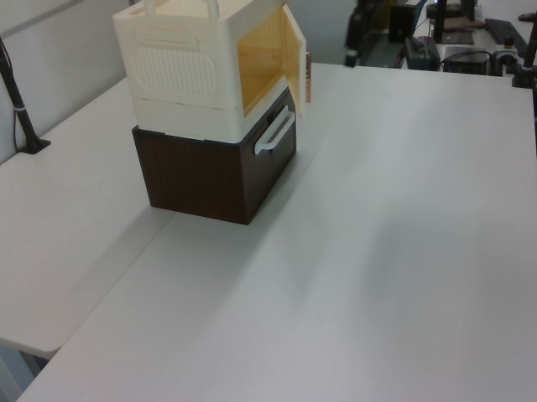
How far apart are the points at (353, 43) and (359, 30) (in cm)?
3.0
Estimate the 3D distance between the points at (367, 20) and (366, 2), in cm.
3.7
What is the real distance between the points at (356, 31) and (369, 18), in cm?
4.6
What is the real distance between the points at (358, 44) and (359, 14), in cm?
5.2
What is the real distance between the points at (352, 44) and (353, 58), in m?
0.035
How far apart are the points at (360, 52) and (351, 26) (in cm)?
12.3
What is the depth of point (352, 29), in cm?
92.0
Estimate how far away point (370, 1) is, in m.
0.907
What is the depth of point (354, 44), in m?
0.937
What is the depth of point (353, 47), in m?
0.940
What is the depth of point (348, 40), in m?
0.934
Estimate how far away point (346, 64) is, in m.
0.988
